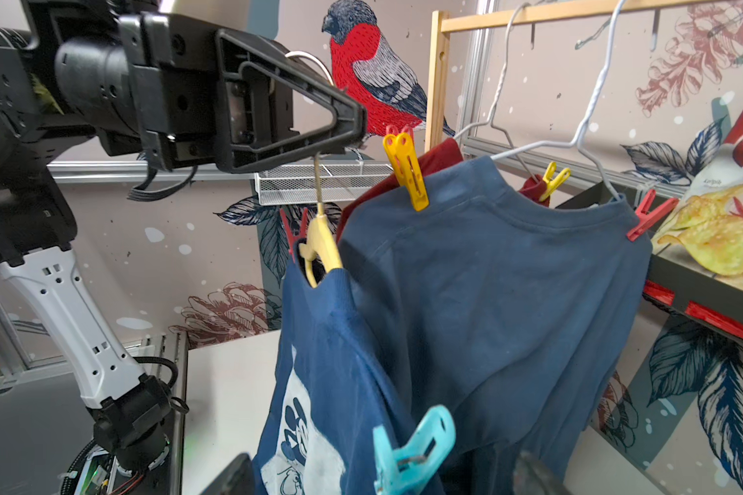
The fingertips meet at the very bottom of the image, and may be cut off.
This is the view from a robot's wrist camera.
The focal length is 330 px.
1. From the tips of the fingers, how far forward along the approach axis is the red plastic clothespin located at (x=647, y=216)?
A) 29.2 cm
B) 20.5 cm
A
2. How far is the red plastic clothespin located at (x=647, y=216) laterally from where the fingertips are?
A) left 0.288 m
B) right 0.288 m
B
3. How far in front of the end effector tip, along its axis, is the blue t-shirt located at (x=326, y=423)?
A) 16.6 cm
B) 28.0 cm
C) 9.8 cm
C
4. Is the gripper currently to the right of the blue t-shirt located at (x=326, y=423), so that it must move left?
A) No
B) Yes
B
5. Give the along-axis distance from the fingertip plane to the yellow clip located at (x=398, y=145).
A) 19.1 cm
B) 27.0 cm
A
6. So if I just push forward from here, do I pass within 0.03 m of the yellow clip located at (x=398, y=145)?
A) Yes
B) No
B
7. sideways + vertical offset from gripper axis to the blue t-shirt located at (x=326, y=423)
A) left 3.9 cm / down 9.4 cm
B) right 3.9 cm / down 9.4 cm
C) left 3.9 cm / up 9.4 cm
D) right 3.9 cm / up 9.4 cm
A
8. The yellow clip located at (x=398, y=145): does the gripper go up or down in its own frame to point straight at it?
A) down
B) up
B
